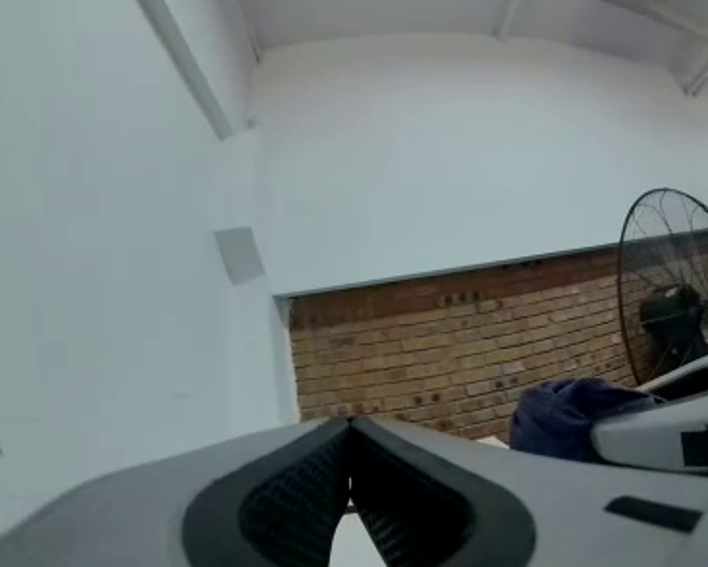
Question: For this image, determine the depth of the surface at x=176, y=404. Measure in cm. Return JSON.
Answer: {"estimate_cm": 65.0}

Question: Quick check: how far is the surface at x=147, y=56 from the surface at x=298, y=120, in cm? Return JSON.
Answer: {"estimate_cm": 85.3}

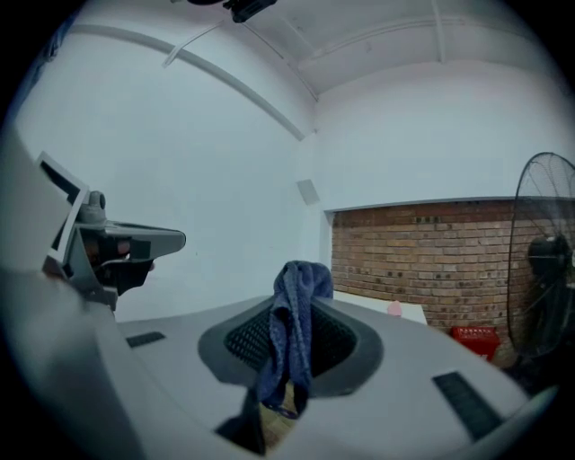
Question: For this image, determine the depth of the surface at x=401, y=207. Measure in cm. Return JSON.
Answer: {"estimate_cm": 88.7}

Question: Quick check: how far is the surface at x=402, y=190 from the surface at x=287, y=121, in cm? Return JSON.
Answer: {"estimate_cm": 108.2}

